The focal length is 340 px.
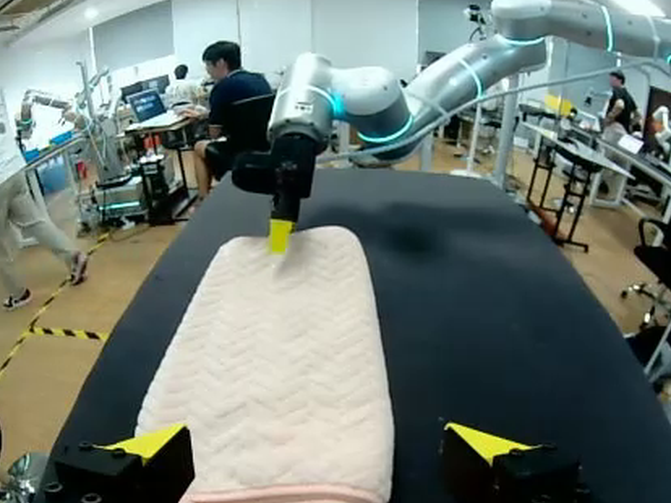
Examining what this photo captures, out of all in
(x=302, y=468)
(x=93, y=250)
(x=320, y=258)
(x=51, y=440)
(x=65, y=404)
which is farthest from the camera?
(x=93, y=250)

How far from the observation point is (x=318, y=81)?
496 millimetres

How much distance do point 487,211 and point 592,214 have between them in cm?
318.6

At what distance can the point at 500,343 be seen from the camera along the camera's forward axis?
0.35 meters

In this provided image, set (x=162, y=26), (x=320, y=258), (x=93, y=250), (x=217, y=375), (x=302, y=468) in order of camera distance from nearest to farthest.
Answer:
(x=302, y=468)
(x=217, y=375)
(x=320, y=258)
(x=93, y=250)
(x=162, y=26)

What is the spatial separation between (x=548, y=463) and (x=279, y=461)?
0.634ft

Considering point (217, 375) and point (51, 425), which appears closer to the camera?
point (217, 375)

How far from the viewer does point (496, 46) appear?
497 mm

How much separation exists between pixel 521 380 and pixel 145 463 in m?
0.35

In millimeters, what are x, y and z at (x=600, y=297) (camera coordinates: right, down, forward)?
(1667, 214, 1671)

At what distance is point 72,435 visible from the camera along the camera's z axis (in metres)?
0.22

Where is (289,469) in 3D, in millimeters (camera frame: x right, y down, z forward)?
(-30, 146, 196)

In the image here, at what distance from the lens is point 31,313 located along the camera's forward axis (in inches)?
54.32

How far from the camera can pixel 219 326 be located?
33.0 cm

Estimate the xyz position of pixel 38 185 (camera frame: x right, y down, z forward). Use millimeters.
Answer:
(-2152, -589, 1797)

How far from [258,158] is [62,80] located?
457.1cm

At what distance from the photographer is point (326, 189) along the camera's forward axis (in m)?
0.70

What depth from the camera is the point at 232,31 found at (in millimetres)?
3408

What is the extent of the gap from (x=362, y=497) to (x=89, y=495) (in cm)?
18.2

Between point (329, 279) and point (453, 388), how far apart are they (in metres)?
0.18

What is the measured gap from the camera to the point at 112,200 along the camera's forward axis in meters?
2.13

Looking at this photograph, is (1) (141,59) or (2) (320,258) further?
(1) (141,59)

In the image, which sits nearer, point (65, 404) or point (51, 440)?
point (51, 440)
